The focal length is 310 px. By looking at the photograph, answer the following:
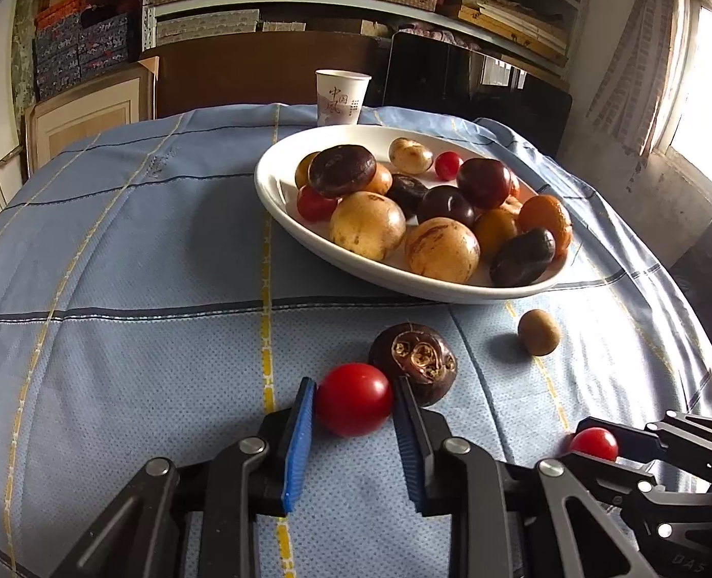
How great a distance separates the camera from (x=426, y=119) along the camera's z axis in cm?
49.3

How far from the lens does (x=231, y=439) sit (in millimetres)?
115

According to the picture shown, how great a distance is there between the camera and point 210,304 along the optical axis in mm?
161

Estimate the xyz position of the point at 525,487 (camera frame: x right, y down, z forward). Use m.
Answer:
(0.046, 0.052, 0.063)

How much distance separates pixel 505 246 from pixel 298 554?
0.619ft

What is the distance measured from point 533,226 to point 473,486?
185 mm

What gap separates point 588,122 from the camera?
3.519 feet

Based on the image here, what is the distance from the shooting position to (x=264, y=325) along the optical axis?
158 mm

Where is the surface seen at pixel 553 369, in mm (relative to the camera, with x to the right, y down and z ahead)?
(125, 48, 165)

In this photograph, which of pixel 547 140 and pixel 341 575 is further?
pixel 547 140

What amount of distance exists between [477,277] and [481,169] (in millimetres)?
76

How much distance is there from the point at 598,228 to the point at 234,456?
47.5cm

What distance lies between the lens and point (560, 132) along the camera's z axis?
46.86 inches

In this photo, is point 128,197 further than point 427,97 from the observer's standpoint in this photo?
No

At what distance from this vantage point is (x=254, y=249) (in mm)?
197

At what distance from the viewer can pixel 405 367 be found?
0.419 feet

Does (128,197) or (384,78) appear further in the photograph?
(384,78)

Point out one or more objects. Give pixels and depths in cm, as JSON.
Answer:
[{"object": "dark fruit", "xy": [415, 362], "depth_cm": 13.0}]
